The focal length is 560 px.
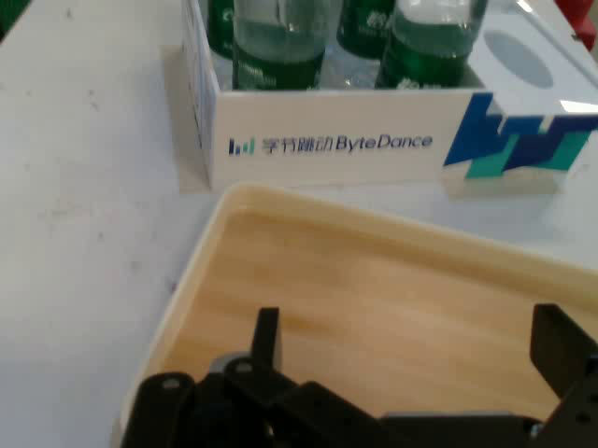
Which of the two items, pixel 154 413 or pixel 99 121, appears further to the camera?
pixel 99 121

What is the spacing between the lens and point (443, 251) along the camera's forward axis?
390 mm

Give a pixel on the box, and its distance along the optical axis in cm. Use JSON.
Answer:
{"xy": [327, 139], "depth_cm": 39.5}

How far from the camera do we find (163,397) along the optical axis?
11.5 centimetres

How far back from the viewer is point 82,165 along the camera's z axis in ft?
1.336

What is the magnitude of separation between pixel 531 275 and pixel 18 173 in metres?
0.357

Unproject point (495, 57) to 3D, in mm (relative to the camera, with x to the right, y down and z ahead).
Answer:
(152, -129, 443)

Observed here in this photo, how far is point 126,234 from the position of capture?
36.7 cm

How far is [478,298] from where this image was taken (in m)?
0.366

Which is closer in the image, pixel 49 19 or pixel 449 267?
pixel 449 267

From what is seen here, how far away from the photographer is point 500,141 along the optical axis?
431 mm

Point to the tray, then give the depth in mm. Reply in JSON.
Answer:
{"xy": [392, 299], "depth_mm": 357}

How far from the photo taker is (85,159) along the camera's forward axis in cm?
41.2

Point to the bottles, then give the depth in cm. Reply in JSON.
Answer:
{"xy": [279, 42], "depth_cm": 34.1}

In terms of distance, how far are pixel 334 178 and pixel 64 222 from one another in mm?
190

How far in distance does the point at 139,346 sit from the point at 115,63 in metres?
0.294

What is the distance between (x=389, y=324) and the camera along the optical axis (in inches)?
13.49

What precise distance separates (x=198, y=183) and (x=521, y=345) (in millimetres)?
241

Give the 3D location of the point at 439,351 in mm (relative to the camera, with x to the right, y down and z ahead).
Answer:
(82, 75, 334)
